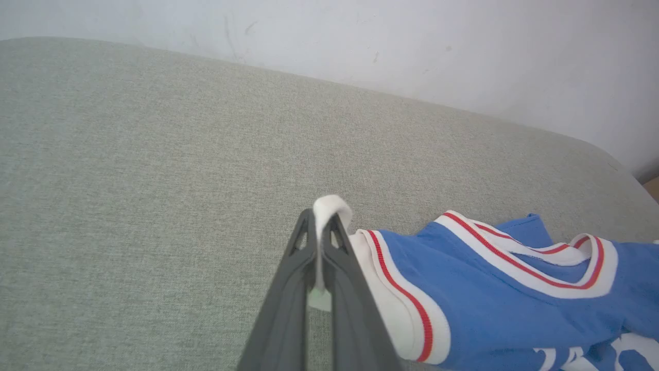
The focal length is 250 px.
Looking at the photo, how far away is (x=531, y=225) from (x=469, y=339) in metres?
0.172

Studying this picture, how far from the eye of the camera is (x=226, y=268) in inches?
6.69

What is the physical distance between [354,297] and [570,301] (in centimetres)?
21.3

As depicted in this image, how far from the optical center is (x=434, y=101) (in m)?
0.552

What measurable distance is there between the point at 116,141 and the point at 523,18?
24.26 inches

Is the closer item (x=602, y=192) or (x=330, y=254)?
(x=330, y=254)

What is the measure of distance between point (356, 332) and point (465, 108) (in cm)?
63.9

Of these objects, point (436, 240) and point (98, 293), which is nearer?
point (98, 293)

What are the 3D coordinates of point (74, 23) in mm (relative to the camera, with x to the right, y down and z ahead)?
(-429, -292, 394)

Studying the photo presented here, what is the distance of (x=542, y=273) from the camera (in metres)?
0.195

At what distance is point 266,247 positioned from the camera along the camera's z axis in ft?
0.603

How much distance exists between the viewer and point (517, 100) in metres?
0.555

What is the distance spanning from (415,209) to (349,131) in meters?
0.114

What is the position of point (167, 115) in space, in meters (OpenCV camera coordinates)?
(-0.155, -0.078, 0.239)

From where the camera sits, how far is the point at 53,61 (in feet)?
0.852

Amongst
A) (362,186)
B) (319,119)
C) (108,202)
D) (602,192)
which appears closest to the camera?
(108,202)

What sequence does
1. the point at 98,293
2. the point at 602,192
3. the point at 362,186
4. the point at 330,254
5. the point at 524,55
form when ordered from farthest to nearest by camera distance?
the point at 524,55, the point at 602,192, the point at 362,186, the point at 98,293, the point at 330,254

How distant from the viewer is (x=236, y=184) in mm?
208

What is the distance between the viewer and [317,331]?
16.2 cm

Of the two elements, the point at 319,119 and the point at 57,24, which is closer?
the point at 319,119

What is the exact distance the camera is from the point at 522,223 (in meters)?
0.245

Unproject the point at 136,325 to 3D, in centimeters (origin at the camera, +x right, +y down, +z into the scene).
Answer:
(-11.3, 7.5, 14.3)

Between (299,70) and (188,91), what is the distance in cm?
26.8
